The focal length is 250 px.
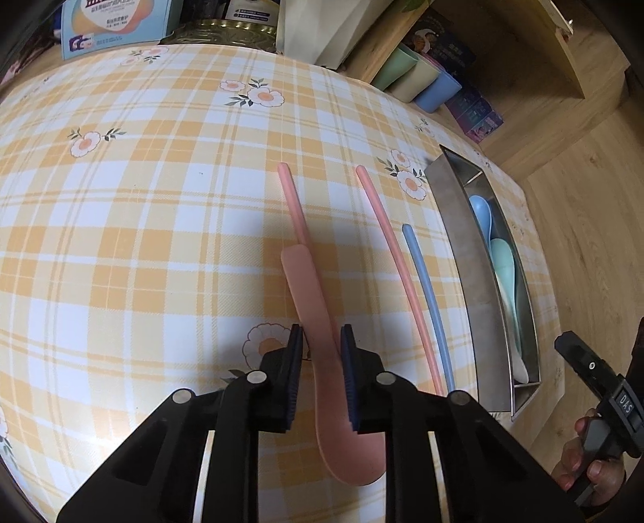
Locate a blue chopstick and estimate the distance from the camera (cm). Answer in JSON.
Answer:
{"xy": [428, 289], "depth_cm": 19.0}

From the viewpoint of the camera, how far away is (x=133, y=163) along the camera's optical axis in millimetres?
126

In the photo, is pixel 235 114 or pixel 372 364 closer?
pixel 372 364

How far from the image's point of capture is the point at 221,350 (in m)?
0.117

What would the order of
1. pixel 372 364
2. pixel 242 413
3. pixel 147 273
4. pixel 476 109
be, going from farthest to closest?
pixel 476 109
pixel 147 273
pixel 372 364
pixel 242 413

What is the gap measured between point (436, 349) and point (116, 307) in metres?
0.219

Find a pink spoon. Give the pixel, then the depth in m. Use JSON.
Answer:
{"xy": [317, 322], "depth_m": 0.138}

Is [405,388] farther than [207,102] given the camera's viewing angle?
No

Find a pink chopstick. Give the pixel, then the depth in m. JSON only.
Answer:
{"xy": [291, 200], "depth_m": 0.167}

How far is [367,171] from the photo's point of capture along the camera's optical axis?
0.213 m

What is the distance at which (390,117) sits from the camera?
0.285 meters

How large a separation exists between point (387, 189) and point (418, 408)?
0.639 ft

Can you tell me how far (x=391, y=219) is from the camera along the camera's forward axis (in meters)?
0.202

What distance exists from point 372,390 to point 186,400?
0.062m

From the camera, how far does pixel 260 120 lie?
0.185 meters

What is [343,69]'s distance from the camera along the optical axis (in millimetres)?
333

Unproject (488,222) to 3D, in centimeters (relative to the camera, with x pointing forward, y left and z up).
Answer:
(24.4, -20.2, 5.4)

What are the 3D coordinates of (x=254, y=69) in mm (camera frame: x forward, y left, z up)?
(216, 77, 234)

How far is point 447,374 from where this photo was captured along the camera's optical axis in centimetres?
17.1
